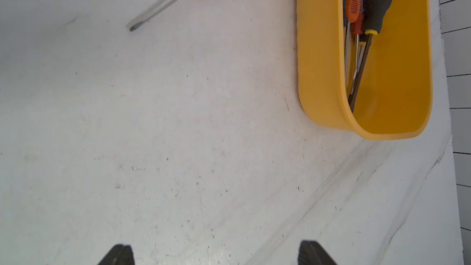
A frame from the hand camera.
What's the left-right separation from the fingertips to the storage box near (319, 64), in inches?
Right 4.2 in.

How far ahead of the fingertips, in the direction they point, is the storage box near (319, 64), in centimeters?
18.0 cm.

